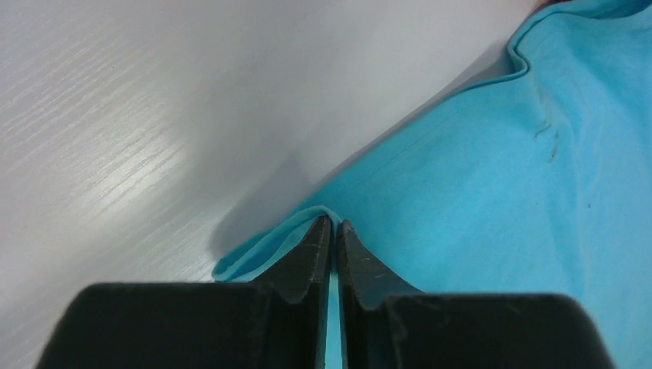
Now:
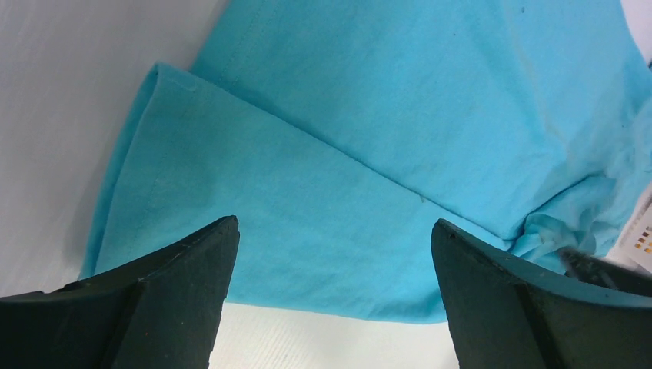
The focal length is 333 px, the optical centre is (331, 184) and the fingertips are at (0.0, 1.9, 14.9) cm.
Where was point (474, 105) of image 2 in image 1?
[534, 264]
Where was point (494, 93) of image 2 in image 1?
[554, 262]
